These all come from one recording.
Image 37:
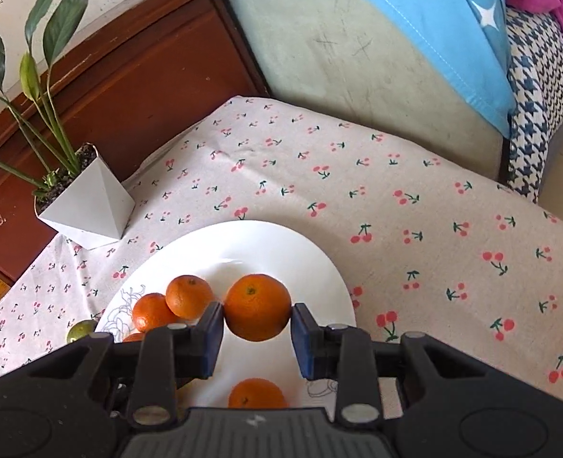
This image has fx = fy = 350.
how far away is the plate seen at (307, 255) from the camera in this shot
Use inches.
8.9 in
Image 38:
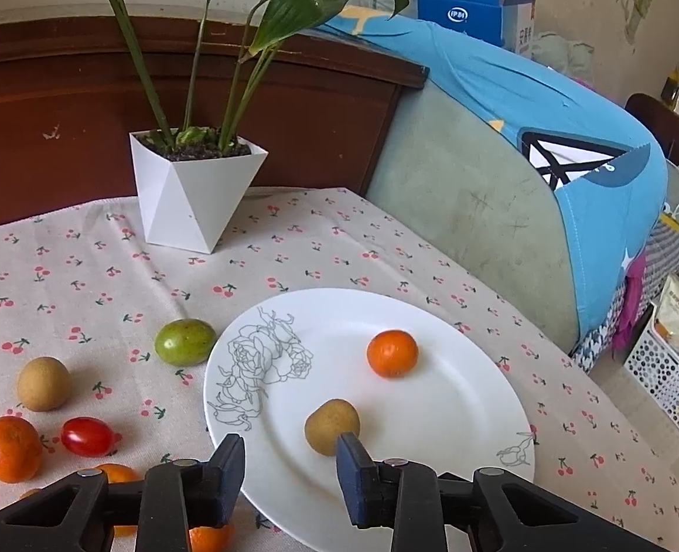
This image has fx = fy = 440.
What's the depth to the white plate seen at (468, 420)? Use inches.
10.3 in
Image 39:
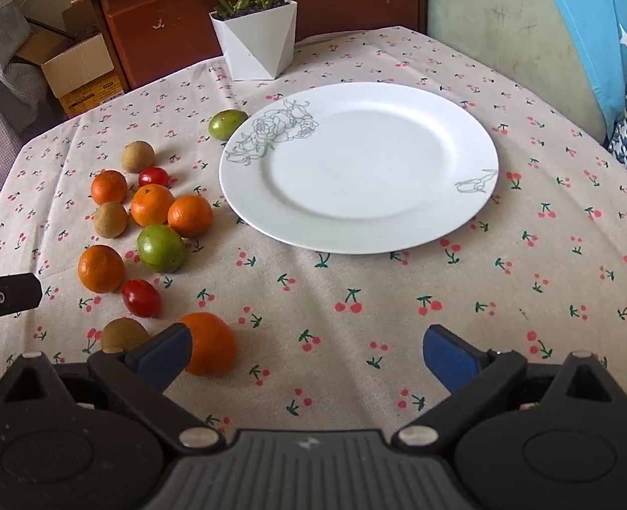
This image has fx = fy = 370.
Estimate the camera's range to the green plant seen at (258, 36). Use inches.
13.6 in
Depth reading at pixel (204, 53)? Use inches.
16.6 in
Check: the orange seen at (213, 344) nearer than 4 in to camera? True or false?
false
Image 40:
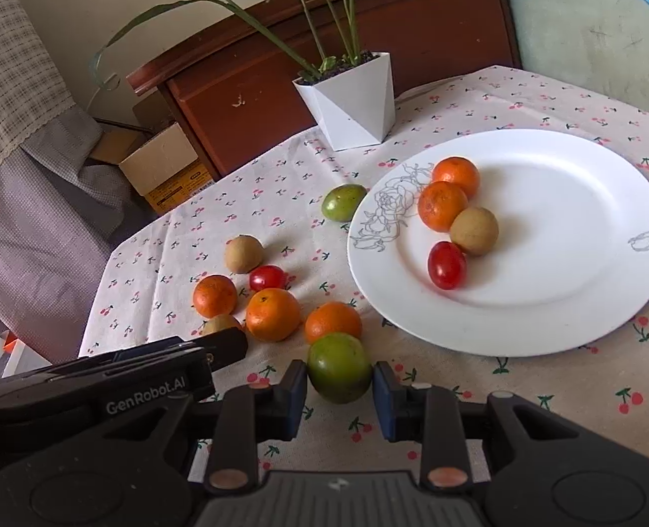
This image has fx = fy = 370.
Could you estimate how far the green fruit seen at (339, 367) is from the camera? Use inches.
5.2 in
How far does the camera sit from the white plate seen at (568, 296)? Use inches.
6.1 in
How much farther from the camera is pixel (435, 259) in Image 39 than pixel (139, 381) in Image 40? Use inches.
4.2 in
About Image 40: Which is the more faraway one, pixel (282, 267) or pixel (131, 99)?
pixel (131, 99)
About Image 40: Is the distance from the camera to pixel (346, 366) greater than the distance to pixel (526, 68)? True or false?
false
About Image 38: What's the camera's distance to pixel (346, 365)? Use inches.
10.7 in
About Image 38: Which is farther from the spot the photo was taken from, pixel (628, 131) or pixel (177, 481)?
pixel (628, 131)
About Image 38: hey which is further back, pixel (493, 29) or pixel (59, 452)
pixel (493, 29)
